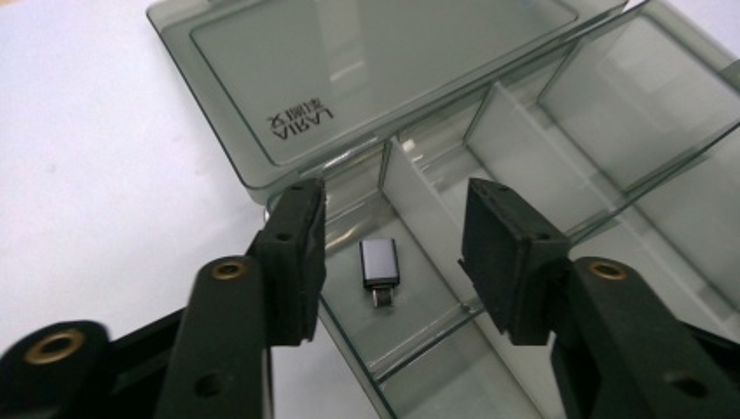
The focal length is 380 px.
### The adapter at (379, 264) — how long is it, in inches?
1.0 in.

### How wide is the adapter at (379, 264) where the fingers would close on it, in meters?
0.014 m.

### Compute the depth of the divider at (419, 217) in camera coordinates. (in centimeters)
14.5 cm.

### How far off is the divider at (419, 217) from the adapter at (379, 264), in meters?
0.024 m.

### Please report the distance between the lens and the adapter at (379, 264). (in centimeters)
14.7 cm.

